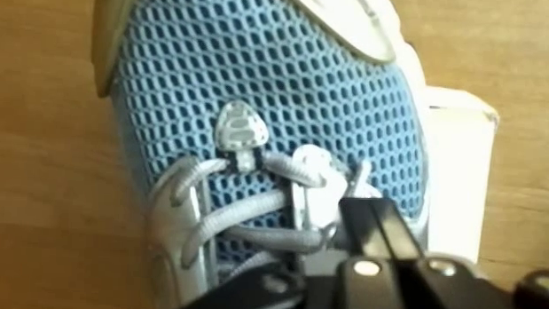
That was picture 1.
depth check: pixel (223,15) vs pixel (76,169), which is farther Pixel (76,169)
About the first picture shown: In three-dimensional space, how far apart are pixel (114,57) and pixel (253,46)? 4.1 cm
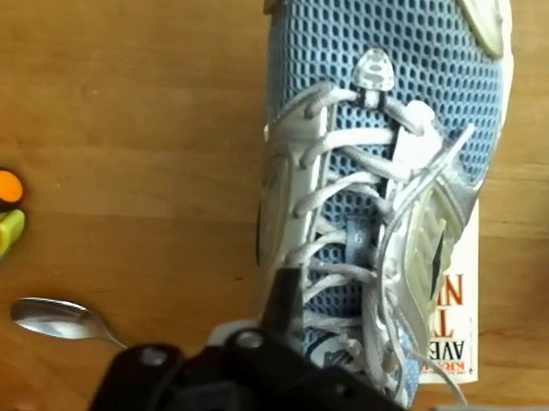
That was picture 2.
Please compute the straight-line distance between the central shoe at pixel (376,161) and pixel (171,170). 19.2 cm
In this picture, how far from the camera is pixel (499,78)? 20.2 cm
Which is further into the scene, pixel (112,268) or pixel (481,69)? Pixel (112,268)
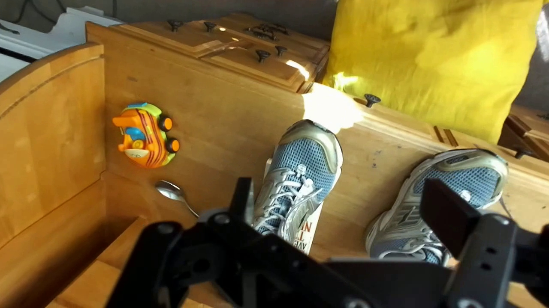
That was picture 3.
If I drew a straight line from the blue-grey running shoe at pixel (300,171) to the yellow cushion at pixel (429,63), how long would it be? 38.2 cm
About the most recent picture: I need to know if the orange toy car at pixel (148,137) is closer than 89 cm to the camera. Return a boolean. True
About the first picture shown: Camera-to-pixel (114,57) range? 18.7 cm
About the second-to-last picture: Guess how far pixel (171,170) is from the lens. 35.2 cm
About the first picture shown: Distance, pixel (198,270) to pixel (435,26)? 15.6 cm
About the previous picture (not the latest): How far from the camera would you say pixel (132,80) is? 32.7 cm
